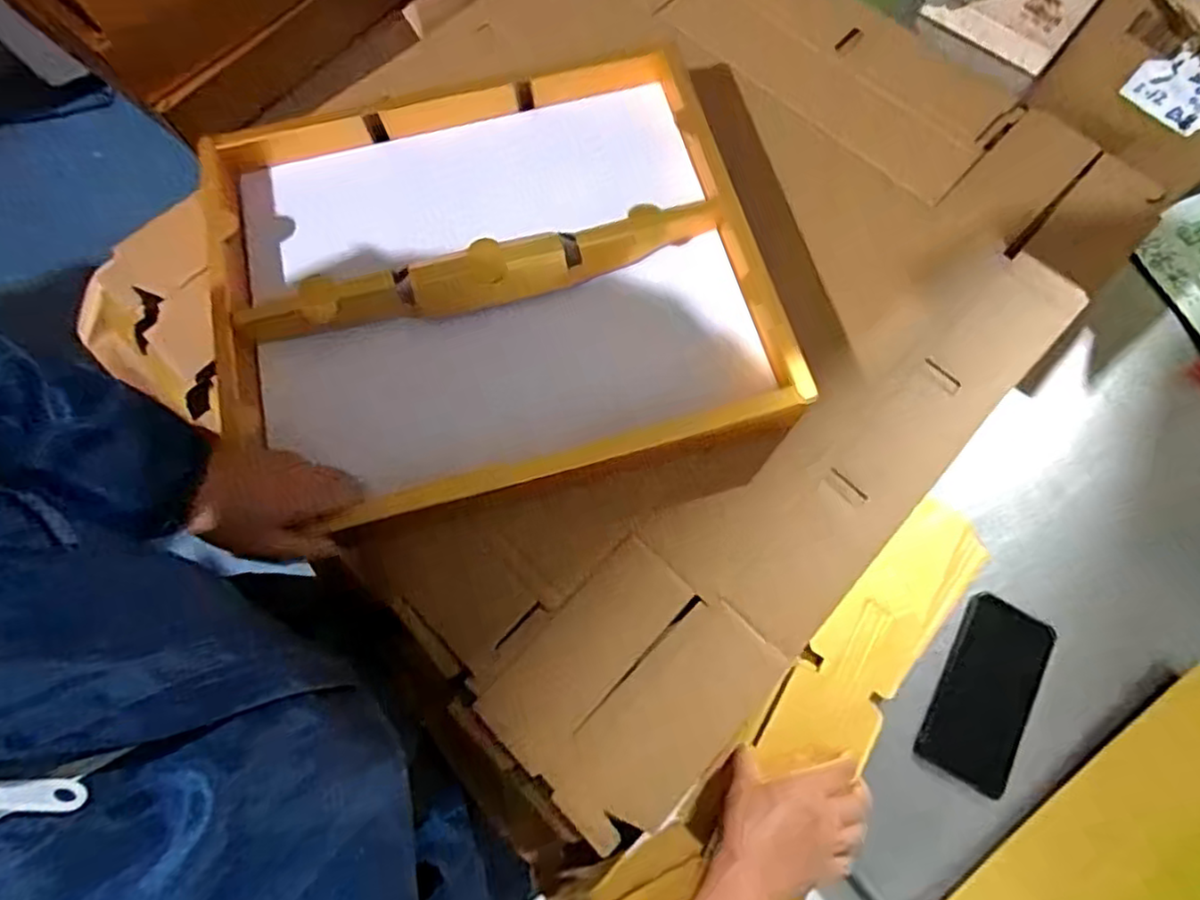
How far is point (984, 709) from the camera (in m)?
0.582
